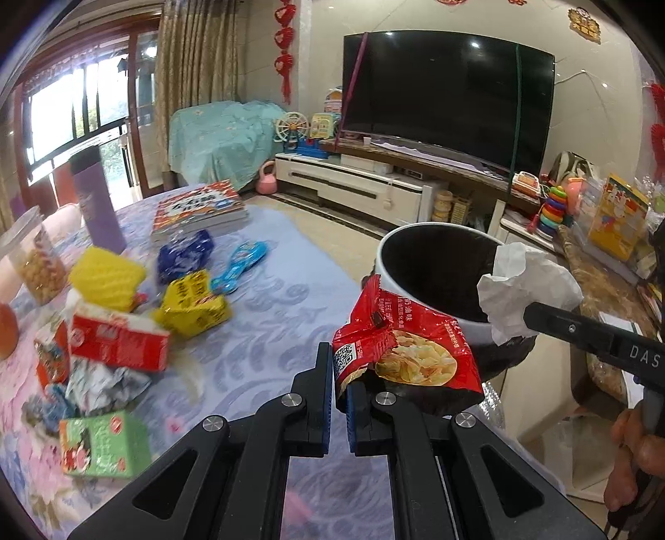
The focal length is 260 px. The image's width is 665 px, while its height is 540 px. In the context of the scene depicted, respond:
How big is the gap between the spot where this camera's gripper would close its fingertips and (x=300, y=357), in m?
0.06

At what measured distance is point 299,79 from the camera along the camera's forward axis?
4.800 feet

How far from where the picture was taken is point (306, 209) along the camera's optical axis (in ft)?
5.18

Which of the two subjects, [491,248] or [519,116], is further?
[519,116]

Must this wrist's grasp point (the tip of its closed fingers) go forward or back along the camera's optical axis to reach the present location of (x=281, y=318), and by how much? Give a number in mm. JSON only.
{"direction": "forward", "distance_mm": 80}

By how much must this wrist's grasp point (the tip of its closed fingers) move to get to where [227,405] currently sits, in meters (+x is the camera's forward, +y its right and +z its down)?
(0.019, -0.073, 0.046)

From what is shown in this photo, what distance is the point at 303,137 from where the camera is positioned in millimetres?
1591

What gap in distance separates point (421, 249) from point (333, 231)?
106.0cm

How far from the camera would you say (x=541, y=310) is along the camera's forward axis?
0.12 meters

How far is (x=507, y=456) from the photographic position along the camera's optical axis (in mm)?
48

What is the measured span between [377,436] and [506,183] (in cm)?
128.2

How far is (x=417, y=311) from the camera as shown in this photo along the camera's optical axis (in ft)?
0.41

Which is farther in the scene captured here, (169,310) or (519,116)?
(519,116)

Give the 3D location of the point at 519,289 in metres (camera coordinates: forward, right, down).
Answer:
(0.134, 0.116, 0.002)

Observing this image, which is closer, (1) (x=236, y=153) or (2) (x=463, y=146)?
(2) (x=463, y=146)

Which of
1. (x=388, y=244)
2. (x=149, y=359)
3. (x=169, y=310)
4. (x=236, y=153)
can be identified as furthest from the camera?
(x=236, y=153)

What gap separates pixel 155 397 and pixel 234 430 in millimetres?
132

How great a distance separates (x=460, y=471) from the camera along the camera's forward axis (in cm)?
5.1

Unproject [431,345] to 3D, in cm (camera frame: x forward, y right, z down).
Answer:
(10.7, 4.2, 2.6)

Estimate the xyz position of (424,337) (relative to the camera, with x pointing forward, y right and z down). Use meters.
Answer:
(0.112, 0.041, 0.023)

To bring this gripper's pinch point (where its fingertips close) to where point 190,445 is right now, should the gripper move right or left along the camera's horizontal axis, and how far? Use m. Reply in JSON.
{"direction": "left", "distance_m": 0.040}

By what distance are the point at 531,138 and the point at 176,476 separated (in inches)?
54.61

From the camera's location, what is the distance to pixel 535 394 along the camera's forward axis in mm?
569

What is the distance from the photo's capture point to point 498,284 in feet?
0.46

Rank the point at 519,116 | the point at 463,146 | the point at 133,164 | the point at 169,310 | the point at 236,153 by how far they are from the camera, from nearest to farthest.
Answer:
1. the point at 169,310
2. the point at 519,116
3. the point at 463,146
4. the point at 236,153
5. the point at 133,164

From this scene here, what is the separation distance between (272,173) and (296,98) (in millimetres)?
649

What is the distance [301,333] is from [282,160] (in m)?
1.73
